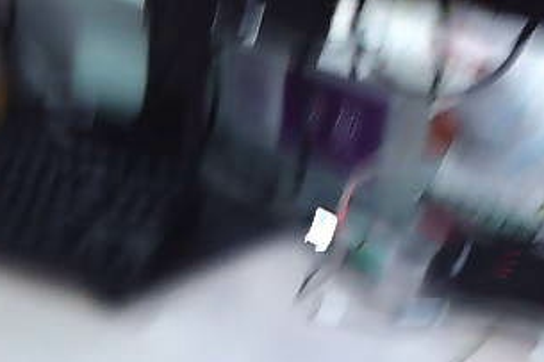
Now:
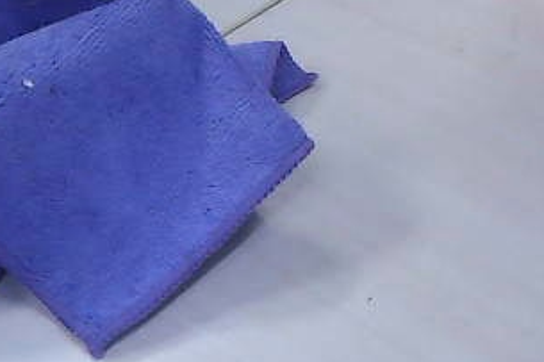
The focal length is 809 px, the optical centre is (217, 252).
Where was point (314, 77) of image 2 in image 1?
out of view
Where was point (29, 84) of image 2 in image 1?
out of view
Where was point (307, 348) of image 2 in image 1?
out of view
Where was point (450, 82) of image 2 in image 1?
out of view
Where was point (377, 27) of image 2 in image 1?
out of view
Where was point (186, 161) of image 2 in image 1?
out of view
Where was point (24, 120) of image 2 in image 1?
out of view
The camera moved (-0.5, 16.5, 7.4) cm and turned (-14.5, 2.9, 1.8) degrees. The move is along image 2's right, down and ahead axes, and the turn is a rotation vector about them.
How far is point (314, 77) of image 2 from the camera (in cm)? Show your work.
Match in image 1: out of view, so can't triangulate
Depth: about 40.7 cm
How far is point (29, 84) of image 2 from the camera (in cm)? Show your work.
Match in image 1: out of view, so can't triangulate
Depth: about 27.4 cm
